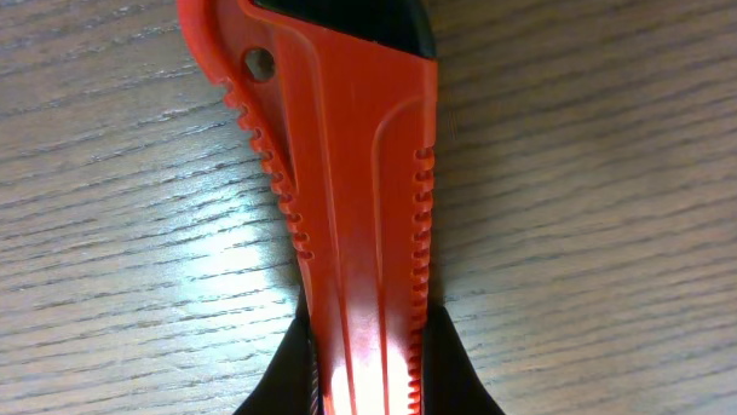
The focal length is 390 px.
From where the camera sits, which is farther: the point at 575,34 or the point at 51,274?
the point at 51,274

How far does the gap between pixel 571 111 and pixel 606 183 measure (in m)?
0.018

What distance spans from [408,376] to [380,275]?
20mm

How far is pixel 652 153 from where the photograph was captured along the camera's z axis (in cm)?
8.0

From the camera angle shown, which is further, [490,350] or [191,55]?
[490,350]

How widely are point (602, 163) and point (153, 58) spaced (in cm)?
9.0

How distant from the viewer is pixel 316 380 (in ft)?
0.272

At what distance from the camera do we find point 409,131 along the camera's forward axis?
2.60 inches

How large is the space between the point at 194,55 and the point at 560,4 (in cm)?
6.4

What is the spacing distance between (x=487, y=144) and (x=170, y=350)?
0.092m

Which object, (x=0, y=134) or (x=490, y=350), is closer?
(x=0, y=134)

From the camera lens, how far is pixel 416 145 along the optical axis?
0.067m

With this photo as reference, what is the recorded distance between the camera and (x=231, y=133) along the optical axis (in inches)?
3.03

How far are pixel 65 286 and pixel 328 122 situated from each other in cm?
7.8

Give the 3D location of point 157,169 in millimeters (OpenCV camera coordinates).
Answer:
(-43, -8, 80)

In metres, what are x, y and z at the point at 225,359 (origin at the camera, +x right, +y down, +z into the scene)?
(-0.037, 0.040, 0.103)

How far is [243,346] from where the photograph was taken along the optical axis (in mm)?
101

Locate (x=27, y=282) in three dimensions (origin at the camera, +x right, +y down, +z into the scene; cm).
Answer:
(-8.0, 1.8, 9.1)

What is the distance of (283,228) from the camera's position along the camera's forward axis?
0.086 m

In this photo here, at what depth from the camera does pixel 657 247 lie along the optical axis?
3.51 inches

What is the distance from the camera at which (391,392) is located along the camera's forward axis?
0.193ft
